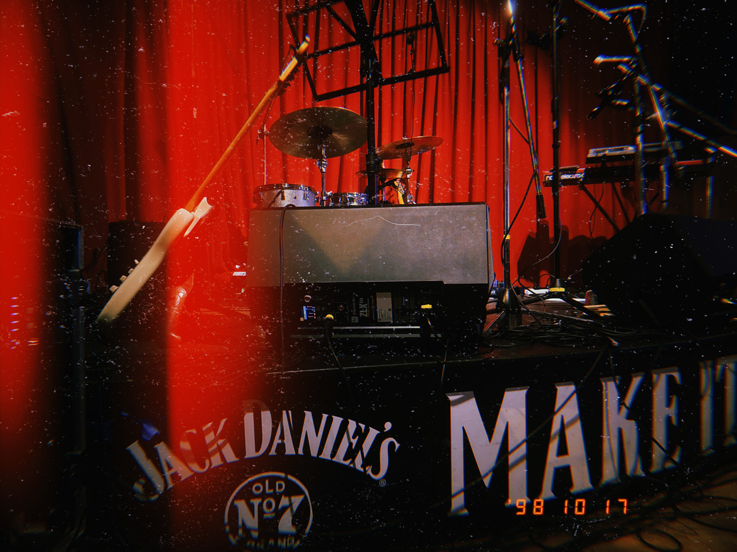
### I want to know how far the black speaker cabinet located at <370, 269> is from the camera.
Roughly 112.2 centimeters from the viewpoint.

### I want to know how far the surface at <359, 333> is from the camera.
Roughly 113.0 centimeters from the viewpoint.

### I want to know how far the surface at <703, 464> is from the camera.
Roughly 143.1 centimeters from the viewpoint.

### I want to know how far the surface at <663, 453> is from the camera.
Roughly 135.4 centimeters from the viewpoint.

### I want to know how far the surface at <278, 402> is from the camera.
Roughly 110.3 centimeters from the viewpoint.

